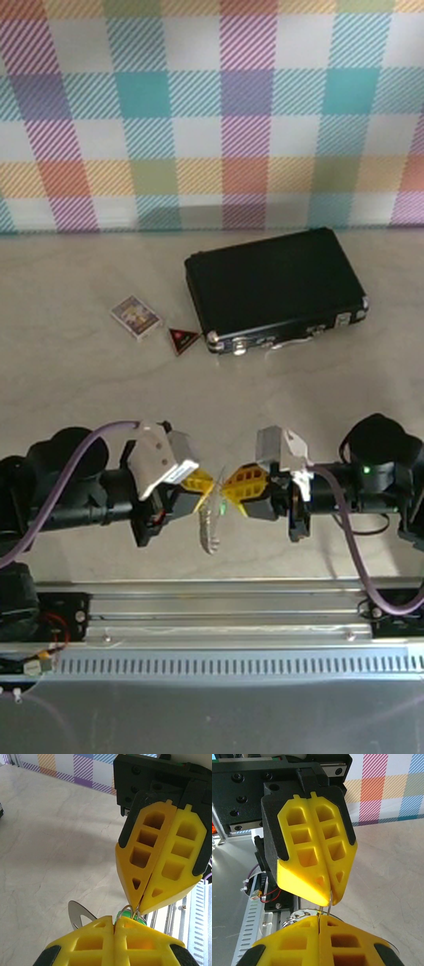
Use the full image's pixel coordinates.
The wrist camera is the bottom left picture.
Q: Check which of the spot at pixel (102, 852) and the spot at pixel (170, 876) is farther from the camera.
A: the spot at pixel (102, 852)
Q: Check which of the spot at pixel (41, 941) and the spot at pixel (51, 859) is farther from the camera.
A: the spot at pixel (51, 859)
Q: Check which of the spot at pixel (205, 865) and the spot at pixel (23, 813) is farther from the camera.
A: the spot at pixel (23, 813)
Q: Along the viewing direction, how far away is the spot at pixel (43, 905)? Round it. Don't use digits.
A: thirty-seven centimetres
